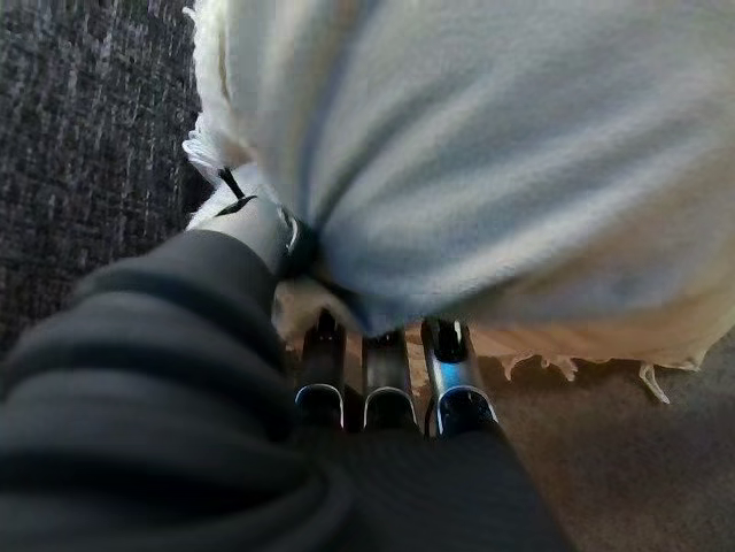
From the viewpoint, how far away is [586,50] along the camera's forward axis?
6.4 cm

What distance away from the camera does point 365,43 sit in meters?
0.07

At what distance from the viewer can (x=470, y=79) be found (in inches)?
2.78

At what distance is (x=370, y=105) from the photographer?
0.08 metres

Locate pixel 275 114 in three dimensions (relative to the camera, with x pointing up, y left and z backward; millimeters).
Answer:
(36, 17, -91)

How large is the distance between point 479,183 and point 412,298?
0.101 ft

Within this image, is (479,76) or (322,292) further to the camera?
(322,292)

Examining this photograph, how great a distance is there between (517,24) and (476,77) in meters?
0.01

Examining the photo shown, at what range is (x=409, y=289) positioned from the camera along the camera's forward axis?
0.09 metres

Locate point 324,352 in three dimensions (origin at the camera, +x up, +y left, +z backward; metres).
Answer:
(-0.028, 0.005, -0.105)

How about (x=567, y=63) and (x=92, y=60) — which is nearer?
(x=567, y=63)

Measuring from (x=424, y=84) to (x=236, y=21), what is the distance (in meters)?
0.05

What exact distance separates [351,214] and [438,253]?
0.02 metres

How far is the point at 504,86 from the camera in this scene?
0.226 ft

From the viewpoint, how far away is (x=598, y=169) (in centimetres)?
7.0

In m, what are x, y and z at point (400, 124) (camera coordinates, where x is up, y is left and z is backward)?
(0.029, -0.013, -0.078)

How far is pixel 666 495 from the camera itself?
24.9 centimetres

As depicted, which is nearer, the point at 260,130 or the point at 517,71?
the point at 517,71

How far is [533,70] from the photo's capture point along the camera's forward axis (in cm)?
6.7

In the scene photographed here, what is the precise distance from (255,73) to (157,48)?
0.205 feet
